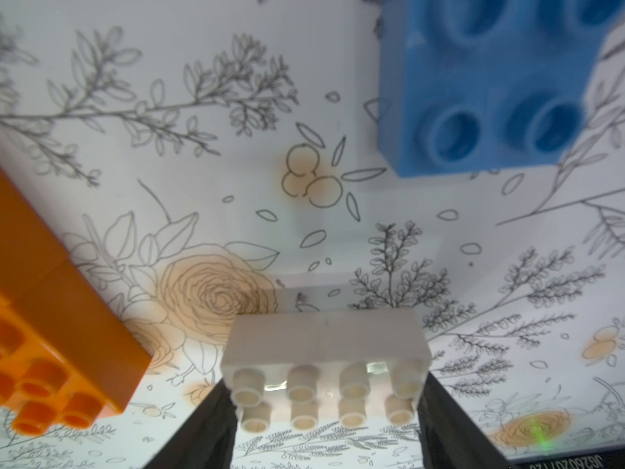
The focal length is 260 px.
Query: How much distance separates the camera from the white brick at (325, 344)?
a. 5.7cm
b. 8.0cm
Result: b
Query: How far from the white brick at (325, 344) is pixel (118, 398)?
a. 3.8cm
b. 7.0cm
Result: b
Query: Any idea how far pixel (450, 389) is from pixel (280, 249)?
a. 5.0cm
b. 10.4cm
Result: b
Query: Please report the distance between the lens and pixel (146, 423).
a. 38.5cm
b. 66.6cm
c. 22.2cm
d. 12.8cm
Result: d
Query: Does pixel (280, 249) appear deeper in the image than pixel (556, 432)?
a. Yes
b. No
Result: b
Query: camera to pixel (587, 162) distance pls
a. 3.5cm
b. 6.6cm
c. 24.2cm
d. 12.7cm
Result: b
